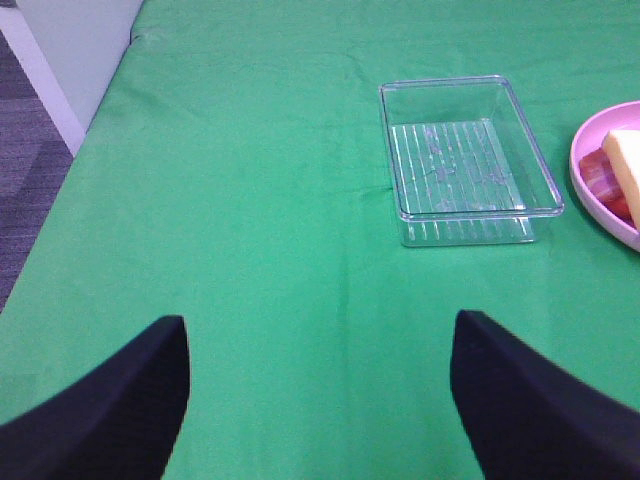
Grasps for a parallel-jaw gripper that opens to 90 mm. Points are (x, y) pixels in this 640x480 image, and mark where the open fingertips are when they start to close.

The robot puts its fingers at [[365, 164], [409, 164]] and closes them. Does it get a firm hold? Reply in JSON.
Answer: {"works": true}

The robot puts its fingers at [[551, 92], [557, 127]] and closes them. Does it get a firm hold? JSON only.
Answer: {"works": false, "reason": "misses"}

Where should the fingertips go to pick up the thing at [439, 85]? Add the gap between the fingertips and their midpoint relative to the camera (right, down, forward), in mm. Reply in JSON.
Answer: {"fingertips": [[491, 156], [548, 156]], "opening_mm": 53, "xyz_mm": [196, -60, 483]}

